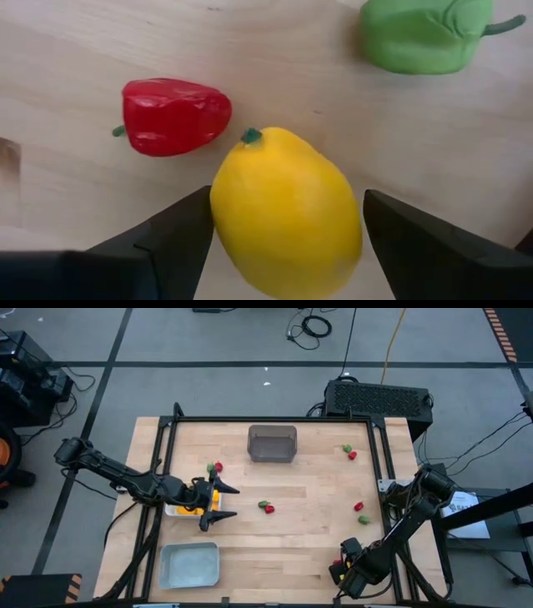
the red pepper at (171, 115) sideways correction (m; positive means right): -0.041
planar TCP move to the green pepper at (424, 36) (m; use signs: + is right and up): [0.036, 0.060]
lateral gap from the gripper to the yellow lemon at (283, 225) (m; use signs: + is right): -0.006
